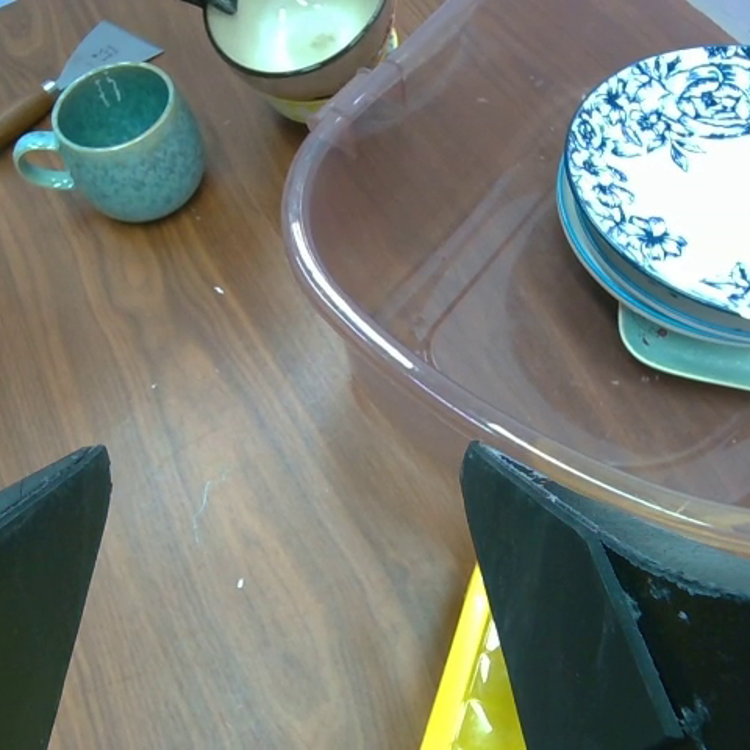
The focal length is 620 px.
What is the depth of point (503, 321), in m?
0.43
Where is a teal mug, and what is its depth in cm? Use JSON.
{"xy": [142, 139], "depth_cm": 42.4}
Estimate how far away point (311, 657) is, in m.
0.35
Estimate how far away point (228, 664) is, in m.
0.36
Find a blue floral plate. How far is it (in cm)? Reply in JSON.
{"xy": [671, 149], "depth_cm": 38.1}
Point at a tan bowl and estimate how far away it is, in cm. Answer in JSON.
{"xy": [296, 50], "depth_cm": 45.7}
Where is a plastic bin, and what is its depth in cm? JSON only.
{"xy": [427, 246], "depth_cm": 45.9}
